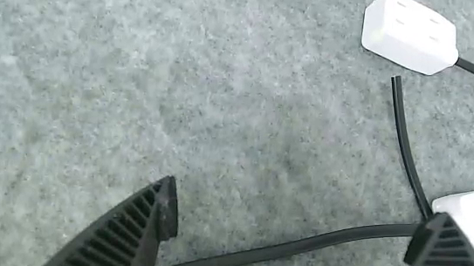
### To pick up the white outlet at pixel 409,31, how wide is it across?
0.034 m

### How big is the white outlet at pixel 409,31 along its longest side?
0.055 m

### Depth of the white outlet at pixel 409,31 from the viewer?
0.207 m

